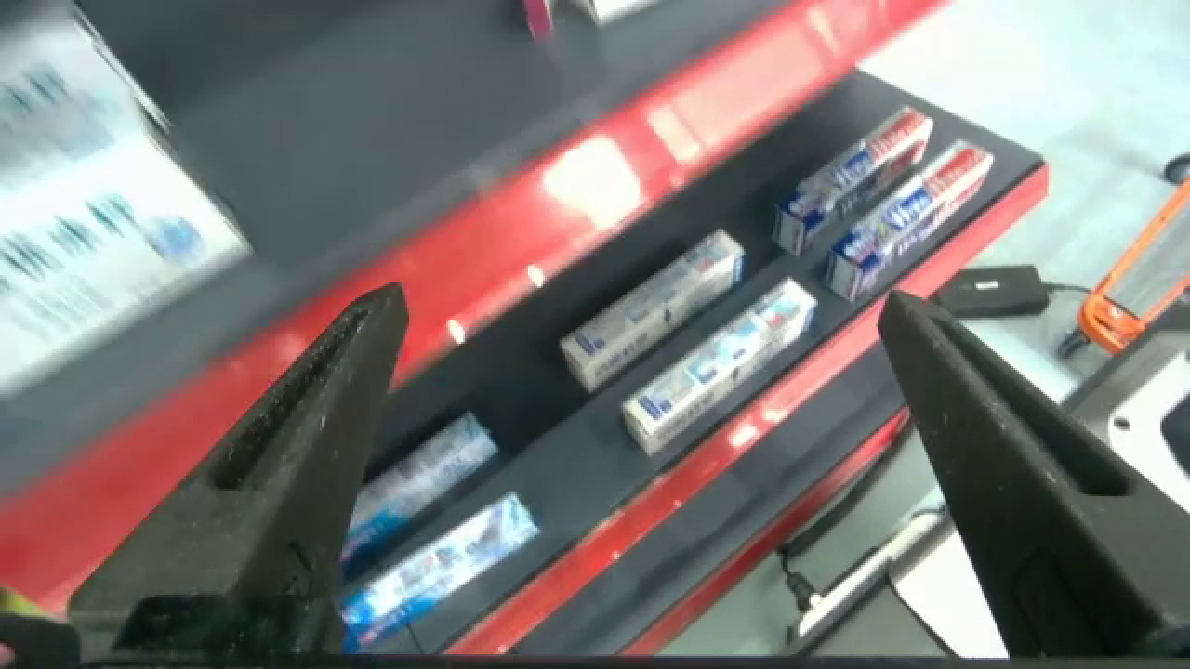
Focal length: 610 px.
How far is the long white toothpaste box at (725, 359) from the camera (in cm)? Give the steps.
True size ≈ 23.1 cm
Endpoints: (633, 433), (807, 294)
Size in pixels = √((807 - 633)² + (433 - 294)²) = 223 px
Depth = focal length · true size / size in pixels = 610 · 23.1 / 223 = 63.2 cm
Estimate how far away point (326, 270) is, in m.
0.215
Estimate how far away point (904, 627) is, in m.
0.261
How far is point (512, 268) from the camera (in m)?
0.239
